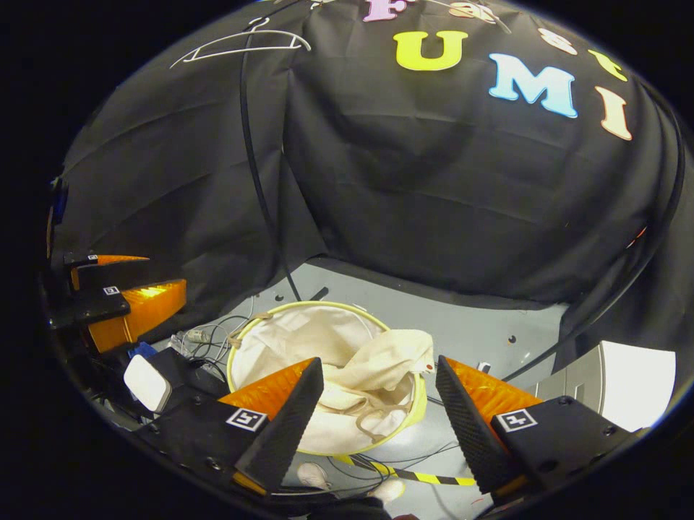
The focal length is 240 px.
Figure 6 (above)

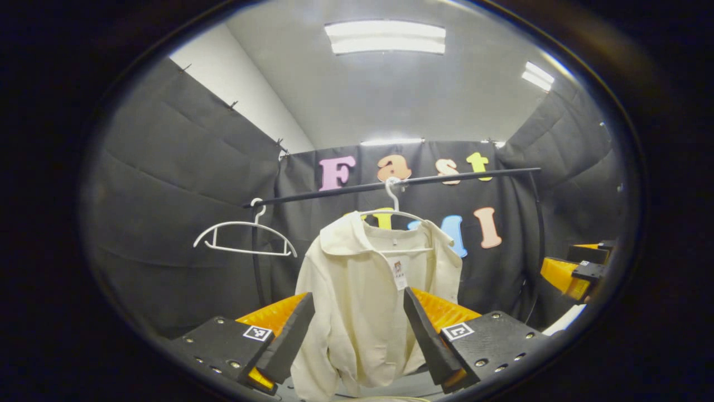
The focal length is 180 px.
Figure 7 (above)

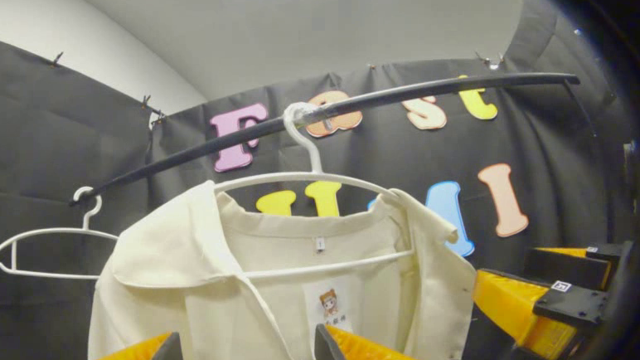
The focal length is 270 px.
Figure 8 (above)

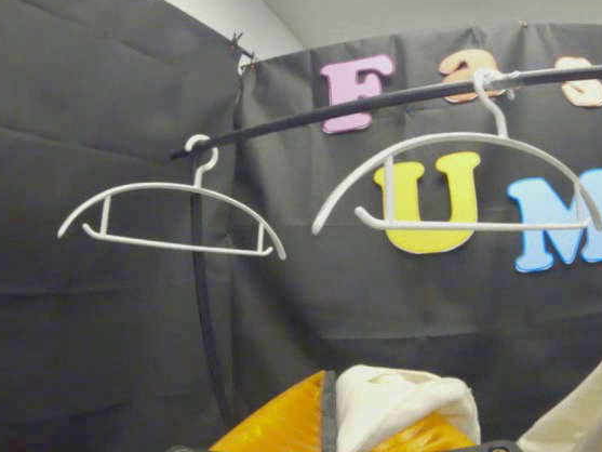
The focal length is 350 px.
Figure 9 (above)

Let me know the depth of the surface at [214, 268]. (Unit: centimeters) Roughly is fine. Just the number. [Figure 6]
97

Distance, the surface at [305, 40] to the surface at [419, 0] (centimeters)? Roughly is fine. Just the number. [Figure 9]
141

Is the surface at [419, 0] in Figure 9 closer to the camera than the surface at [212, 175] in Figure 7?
no

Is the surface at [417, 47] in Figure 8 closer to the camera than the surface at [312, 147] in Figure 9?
no

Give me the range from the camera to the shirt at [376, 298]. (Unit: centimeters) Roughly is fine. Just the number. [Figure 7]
29

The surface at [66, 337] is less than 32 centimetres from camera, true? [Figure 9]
no

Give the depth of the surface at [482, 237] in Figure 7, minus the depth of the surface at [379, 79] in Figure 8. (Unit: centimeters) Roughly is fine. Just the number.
-19

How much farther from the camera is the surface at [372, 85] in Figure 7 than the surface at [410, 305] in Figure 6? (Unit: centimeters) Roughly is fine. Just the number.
112

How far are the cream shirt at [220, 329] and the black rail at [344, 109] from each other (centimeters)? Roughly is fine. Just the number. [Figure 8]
28

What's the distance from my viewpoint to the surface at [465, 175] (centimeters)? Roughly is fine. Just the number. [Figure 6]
71

